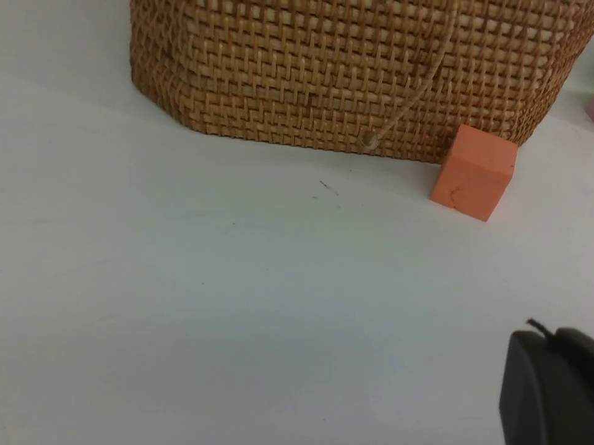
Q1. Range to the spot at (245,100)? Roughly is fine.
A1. Approx. 30 cm.

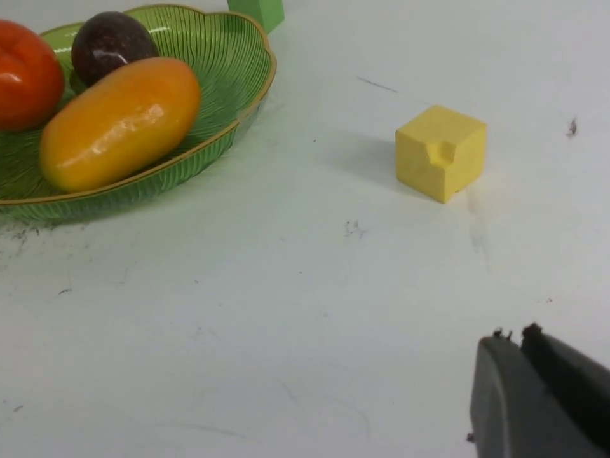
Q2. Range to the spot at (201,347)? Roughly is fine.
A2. Approx. 27 cm.

